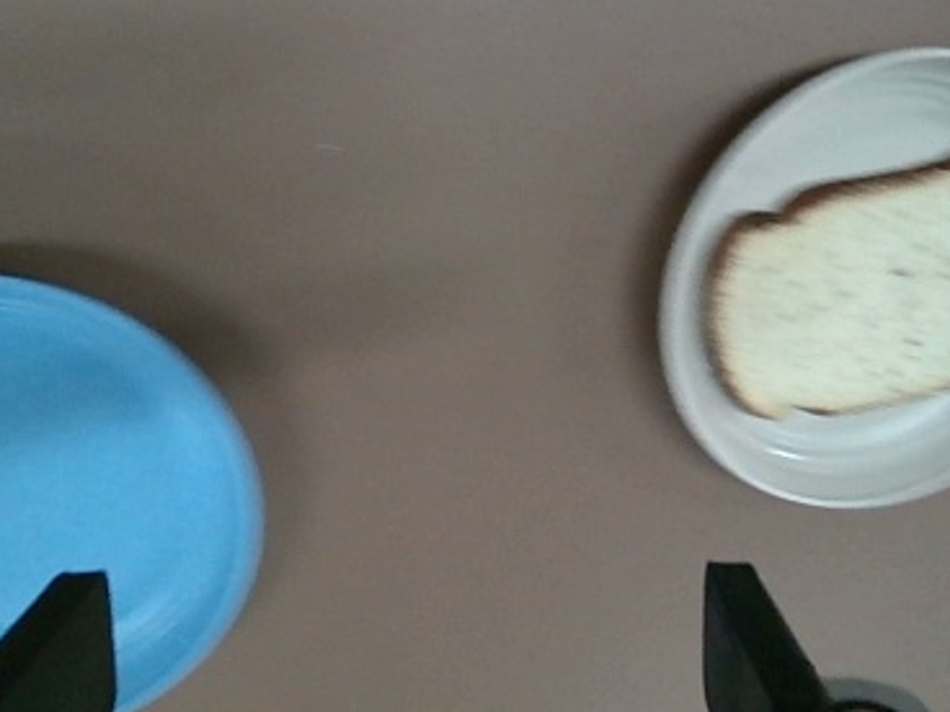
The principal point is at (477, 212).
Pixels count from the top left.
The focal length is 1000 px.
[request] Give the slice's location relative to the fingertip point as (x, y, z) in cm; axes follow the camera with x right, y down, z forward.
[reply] 16.8, -2.7, 24.4
